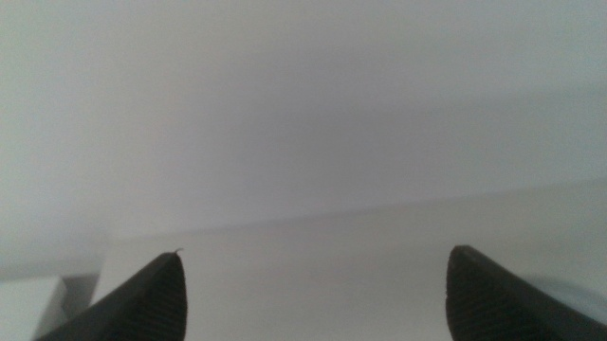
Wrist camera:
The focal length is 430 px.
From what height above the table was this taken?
It's 0.426 metres up.
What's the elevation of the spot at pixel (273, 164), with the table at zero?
Its height is 0.103 metres.
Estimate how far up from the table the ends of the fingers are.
The tips are 0.338 metres up.
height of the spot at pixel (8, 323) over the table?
It's 0.000 metres up.
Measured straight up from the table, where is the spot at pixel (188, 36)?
Its height is 0.297 metres.
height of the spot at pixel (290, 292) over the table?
Its height is 0.000 metres.
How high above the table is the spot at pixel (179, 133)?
It's 0.170 metres up.
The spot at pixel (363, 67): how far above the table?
It's 0.236 metres up.
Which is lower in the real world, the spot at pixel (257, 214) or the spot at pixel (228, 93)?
It's the spot at pixel (257, 214).
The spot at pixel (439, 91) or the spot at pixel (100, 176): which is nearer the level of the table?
It's the spot at pixel (100, 176).
